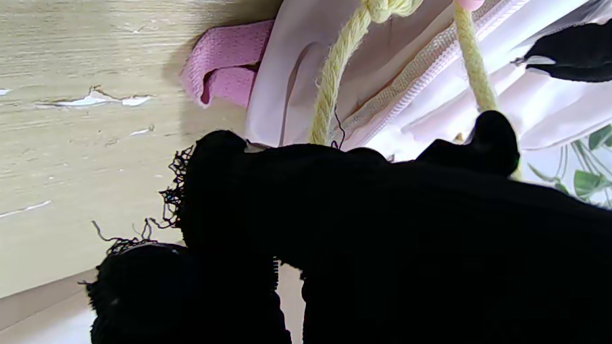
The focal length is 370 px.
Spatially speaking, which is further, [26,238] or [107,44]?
[26,238]

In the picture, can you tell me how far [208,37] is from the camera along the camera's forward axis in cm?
19.1

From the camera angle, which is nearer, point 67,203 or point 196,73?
point 196,73

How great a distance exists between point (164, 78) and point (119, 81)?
23 millimetres

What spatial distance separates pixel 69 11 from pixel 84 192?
0.177 meters

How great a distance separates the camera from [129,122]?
0.767 ft

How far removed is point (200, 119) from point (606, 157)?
1108mm

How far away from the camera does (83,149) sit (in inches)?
9.42

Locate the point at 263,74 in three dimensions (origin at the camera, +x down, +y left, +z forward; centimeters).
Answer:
(-5.5, 2.4, 21.2)

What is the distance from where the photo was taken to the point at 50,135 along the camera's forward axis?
0.707 feet

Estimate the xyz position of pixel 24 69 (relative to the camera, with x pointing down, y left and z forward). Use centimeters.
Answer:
(-4.5, 12.3, 16.8)

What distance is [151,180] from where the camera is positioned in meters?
0.317

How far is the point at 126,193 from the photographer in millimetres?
323

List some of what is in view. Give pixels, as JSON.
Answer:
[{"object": "yellow cord", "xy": [373, 9]}]

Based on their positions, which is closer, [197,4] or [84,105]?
[197,4]

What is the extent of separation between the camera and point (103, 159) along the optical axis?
0.260 metres

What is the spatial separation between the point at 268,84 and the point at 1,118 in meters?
0.134

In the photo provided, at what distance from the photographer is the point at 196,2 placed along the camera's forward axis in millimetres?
171
